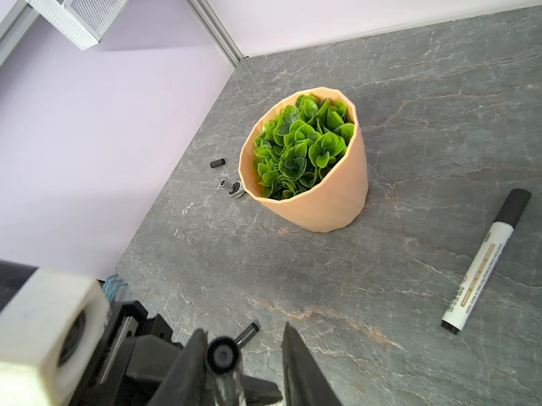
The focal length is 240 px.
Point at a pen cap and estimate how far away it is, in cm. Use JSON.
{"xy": [509, 215], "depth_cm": 21.4}
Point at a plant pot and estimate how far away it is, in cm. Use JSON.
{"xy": [322, 209], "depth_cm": 24.5}
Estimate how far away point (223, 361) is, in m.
0.079
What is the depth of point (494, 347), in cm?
19.5
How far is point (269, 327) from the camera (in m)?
0.315
